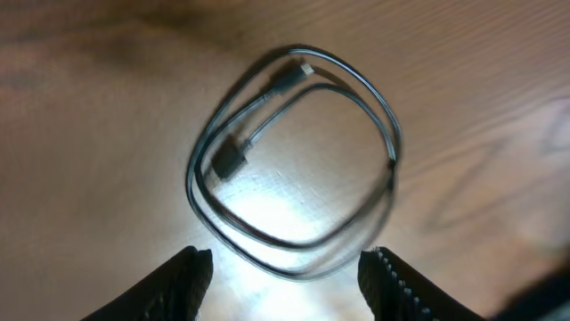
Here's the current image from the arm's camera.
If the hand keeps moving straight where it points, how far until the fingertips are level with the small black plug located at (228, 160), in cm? Still 10.9cm.
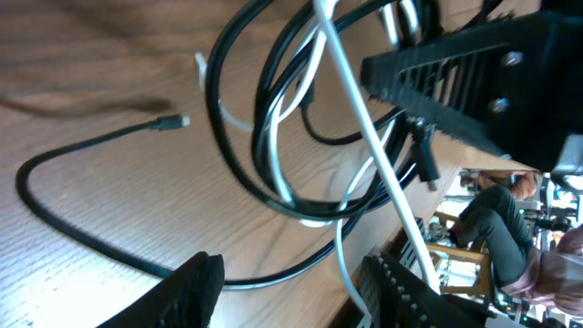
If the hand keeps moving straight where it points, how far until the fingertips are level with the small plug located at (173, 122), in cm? Still 16.0cm.
